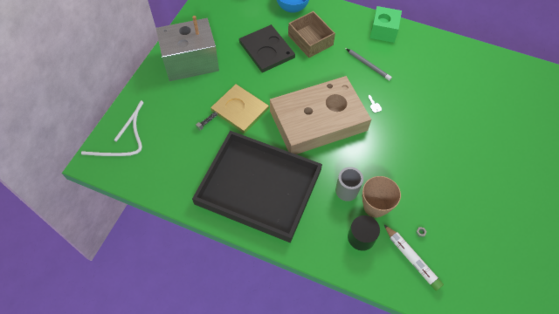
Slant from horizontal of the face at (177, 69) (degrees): 90
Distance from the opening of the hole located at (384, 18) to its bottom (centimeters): 1.4
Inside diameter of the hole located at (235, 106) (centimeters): 4.0
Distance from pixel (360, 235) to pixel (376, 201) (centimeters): 10.3
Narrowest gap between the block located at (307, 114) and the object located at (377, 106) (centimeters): 3.0
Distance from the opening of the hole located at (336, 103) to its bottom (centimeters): 3.0
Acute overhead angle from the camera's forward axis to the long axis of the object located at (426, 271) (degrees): 37
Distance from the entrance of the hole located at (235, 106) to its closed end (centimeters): 0.5
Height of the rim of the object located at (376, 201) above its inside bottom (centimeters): 6.1
